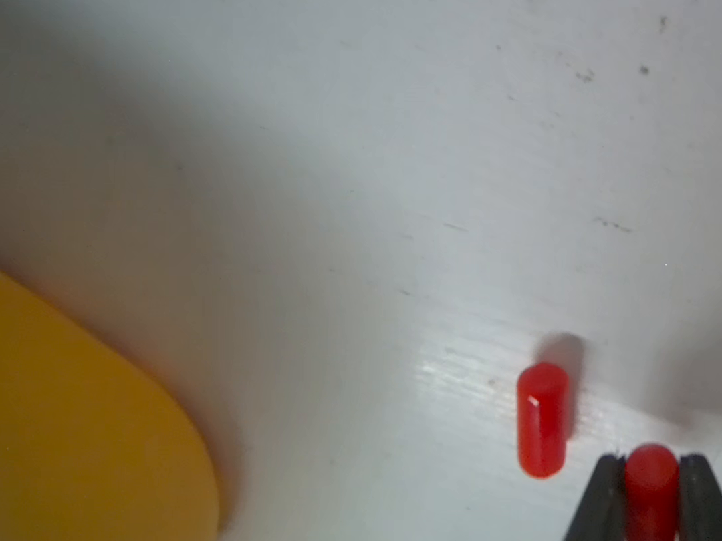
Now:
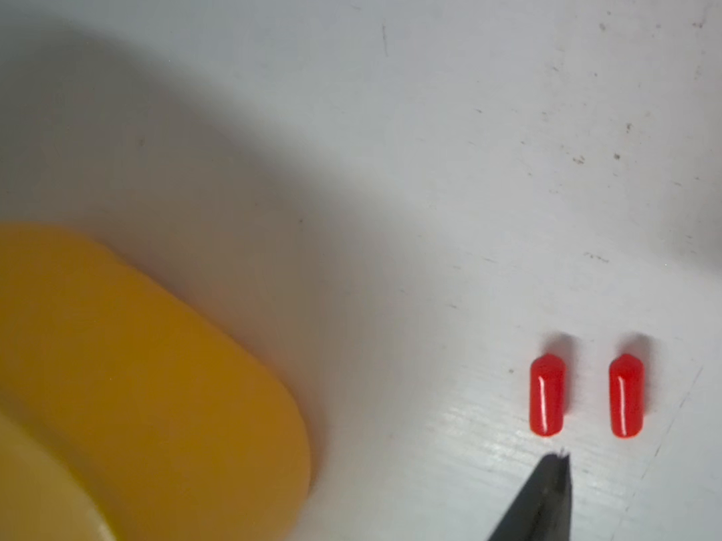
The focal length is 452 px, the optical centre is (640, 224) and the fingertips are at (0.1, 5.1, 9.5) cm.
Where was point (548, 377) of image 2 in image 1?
[543, 397]
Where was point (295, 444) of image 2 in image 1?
[199, 470]
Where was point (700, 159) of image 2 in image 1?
out of view
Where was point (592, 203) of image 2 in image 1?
[607, 145]
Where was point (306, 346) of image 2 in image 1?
[209, 345]
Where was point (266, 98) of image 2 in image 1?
out of view
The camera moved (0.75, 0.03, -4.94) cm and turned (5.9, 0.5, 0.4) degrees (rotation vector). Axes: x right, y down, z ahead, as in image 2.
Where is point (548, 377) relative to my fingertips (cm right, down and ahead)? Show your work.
Same point in image 1: (543, 397)
Lens distortion: small
Corrected for the turn = (543, 397) rotated by (-5.9, -0.5, -0.4) degrees = (536, 454)
Parallax in y = 454 - 377 = 77 px
Pixels from centre = 454 - 224 = 230 px
Depth = (focal length × move down - pixels from centre × move ahead) / parallax = (452 × 0.03 - 230 × (-4.94)) / 77 = (13.56 - (-1136.2)) / 77 = 1149.76 / 77 = 14.9 cm
Right of the camera ≈ -3.0 cm
Down from the camera ≈ 4.7 cm
From the fingertips = (right, down, depth) - fingertips = (-3.0, 4.7, 14.9) - (0.1, 5.1, 9.5) = (-3.1, -0.4, 5.4) cm
Would closing now pinch that exact spot? no
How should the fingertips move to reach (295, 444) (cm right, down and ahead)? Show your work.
Same point in image 1: (199, 470)
Lens distortion: small
Corrected for the turn = (199, 470) rotated by (-5.9, -0.5, -0.4) degrees = (164, 540)
Parallax in x = 164 - 295 = -131 px
Pixels from centre = 164 - 640 = -476 px
Depth = (focal length × move right - pixels from centre × move ahead) / parallax = (452 × 0.75 - (-476) × (-4.94)) / (-131) = (339 - 2351.44) / (-131) = -2012.44 / (-131) = 15.4 cm
Right of the camera ≈ -11.8 cm
Down from the camera ≈ 7.0 cm
From the fingertips = (right, down, depth) - fingertips = (-11.8, 7.0, 15.4) - (0.1, 5.1, 9.5) = (-11.9, 1.9, 5.9) cm
Would closing now pinch that exact spot? no
